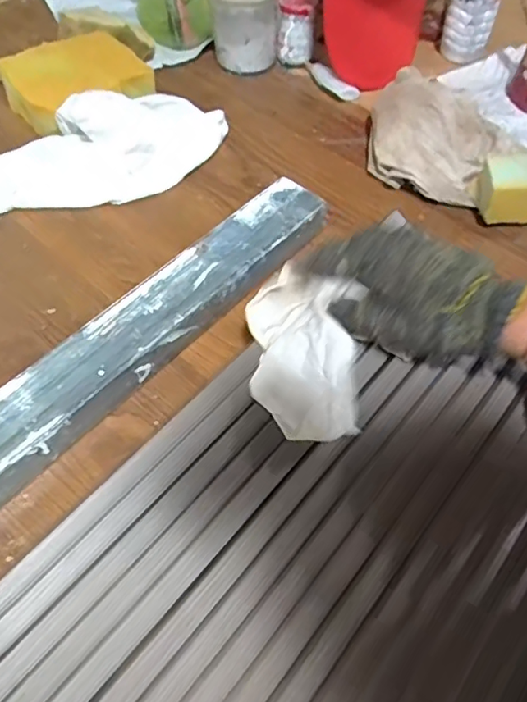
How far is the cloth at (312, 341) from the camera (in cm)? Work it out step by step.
Opposite edges: (292, 261), (292, 441)
Actual size ≈ 12.9 cm
Size in the image = 441 − 261 = 180 px
Focal length ≈ 550 px
Depth = focal length × actual size ÷ size in the image = 550 × 12.9 ÷ 180 = 39.4 cm
